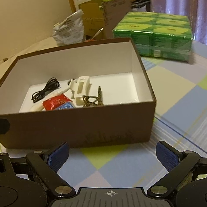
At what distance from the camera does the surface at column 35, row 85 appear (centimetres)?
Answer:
Along the camera's viewing axis, the surface at column 35, row 85 is 49.4 cm out.
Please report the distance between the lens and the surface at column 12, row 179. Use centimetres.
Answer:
Looking through the camera, the surface at column 12, row 179 is about 5.8 cm away.
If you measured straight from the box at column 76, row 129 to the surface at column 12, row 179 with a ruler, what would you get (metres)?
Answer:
Measured in 3D, the distance from the box at column 76, row 129 to the surface at column 12, row 179 is 0.217 m.
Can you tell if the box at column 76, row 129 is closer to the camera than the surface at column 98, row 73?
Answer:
Yes.
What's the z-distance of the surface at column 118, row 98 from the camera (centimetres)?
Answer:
Measured from the camera, the surface at column 118, row 98 is 40.1 cm away.
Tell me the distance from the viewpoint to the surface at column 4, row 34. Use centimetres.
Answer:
The surface at column 4, row 34 sits 120.9 cm from the camera.
